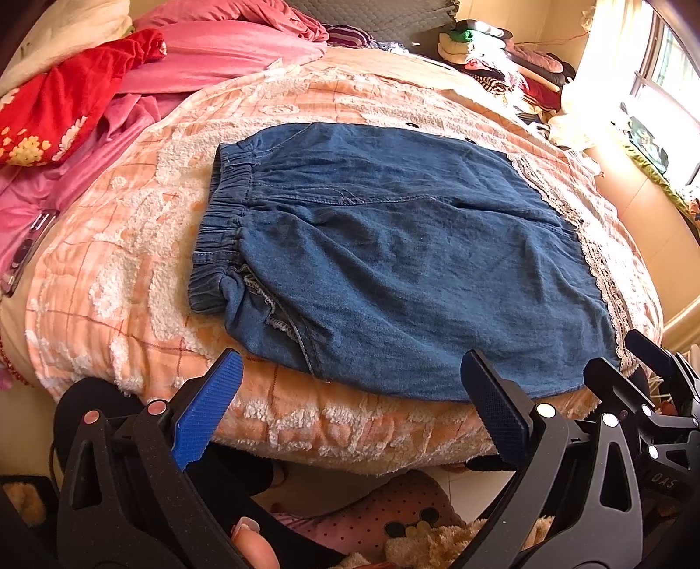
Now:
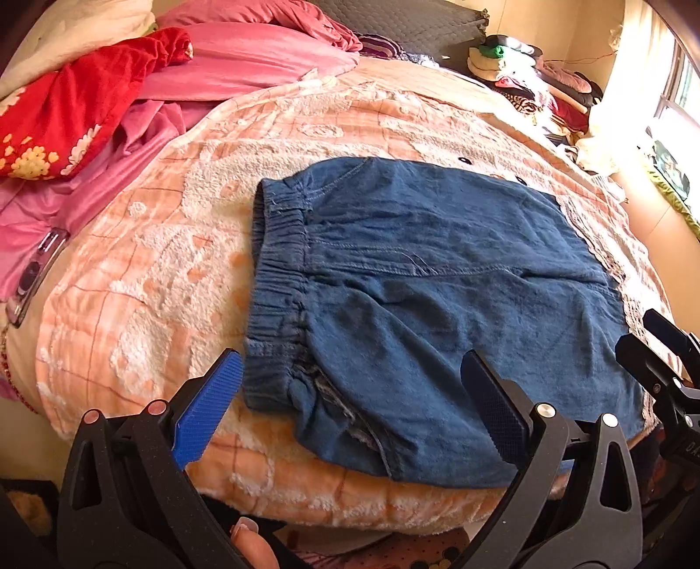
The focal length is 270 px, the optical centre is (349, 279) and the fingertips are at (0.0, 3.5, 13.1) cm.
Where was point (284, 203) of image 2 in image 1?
[236, 160]
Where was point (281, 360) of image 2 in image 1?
[219, 264]
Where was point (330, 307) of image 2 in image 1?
[263, 226]
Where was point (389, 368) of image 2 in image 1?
[306, 264]
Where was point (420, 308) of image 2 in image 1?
[343, 226]
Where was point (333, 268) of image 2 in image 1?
[269, 199]
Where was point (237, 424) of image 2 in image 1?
[184, 329]
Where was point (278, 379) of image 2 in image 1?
[213, 277]
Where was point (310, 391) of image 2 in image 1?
[239, 285]
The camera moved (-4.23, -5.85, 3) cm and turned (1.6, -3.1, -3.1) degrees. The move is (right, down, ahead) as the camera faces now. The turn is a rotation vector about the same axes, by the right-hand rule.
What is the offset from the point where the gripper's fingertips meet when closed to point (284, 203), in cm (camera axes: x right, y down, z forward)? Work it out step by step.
Match in image 1: (236, 160)
Lens distortion: too large to triangulate
Estimated depth ≈ 23.6 cm
Right of the camera ≈ -5.9 cm
Down from the camera ≈ -7.0 cm
From the fingertips = (right, down, depth) - fingertips = (-5.9, -7.0, 23.6) - (0.0, 3.5, 13.1) = (-5.9, -10.5, 10.5) cm
Between the fingers? no
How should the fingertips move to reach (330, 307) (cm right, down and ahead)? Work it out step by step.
Match in image 1: (263, 226)
Lens distortion: small
Without the rotation = (263, 226) rotated by (-1.6, 3.1, 3.1) degrees = (282, 230)
Disparity in y = 230 - 307 = -77 px
Pixels from centre = 230 - 279 = -49 px
Depth = (focal length · move down - pixels from centre · move ahead) / disparity = (270 · (-5.85) - (-49) · 3) / (-77) = (-1579.5 - (-147)) / (-77) = -1432.5 / (-77) = 18.6 cm
Right of the camera = (x - centre x) · depth / focal length = (330 - 349) · 18.6 / 270 = -1.3 cm
Down from the camera = (y - centre y) · depth / focal length = (307 - 279) · 18.6 / 270 = 1.9 cm
From the fingertips = (right, down, depth) - fingertips = (-1.3, 1.9, 18.6) - (0.0, 3.5, 13.1) = (-1.3, -1.6, 5.5) cm
Between the fingers? no
